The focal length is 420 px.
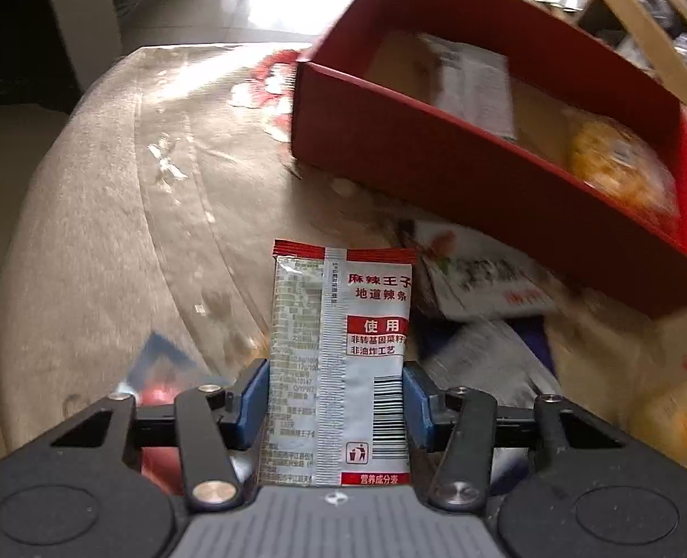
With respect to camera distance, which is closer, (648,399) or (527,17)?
(648,399)

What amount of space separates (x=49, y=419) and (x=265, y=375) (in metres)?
0.117

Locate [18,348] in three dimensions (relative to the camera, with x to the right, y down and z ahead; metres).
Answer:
(-0.161, 0.036, 0.157)

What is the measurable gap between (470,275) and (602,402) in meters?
0.116

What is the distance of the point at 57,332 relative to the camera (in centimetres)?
16.4

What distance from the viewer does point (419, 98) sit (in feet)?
0.832

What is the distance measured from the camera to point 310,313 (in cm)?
14.7

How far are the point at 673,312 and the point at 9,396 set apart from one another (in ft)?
1.274

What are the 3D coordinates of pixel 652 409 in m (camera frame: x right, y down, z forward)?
(0.169, 0.071, 0.171)

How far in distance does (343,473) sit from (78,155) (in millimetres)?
218

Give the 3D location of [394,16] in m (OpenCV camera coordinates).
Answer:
(0.041, -0.202, 0.272)

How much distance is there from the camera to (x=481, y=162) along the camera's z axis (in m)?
0.173

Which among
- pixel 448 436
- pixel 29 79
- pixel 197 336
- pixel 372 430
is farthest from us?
pixel 29 79

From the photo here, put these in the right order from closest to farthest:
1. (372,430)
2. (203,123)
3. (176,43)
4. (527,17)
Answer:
(372,430)
(203,123)
(527,17)
(176,43)

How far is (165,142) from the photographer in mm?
209

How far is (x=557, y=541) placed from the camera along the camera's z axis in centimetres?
4.5

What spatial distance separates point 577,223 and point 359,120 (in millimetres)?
118

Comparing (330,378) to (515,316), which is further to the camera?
(515,316)

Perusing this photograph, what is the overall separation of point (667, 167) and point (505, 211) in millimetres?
198

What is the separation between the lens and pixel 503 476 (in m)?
0.166

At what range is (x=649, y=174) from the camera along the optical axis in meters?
0.221

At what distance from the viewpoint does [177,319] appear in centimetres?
17.8

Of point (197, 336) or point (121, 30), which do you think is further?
point (121, 30)
